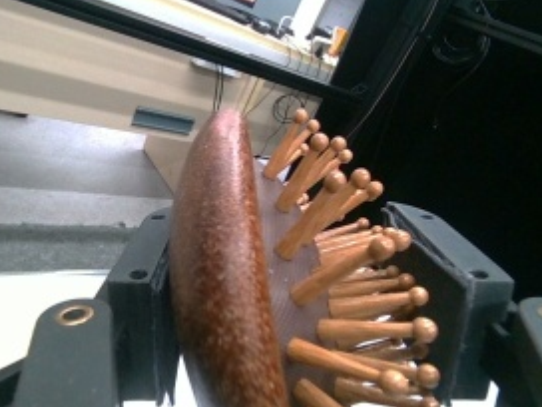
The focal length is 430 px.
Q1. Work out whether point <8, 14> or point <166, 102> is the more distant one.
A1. point <166, 102>

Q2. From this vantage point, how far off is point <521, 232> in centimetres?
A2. 120 cm

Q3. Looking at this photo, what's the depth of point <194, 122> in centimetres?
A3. 145 cm

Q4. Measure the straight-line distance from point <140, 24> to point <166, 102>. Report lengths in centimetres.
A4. 49 cm

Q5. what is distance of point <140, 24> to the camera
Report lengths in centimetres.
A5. 86 cm

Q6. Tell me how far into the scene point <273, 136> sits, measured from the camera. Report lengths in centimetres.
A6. 166 cm

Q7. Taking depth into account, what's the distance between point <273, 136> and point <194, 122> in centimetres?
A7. 34 cm

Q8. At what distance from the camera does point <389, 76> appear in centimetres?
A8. 128 cm

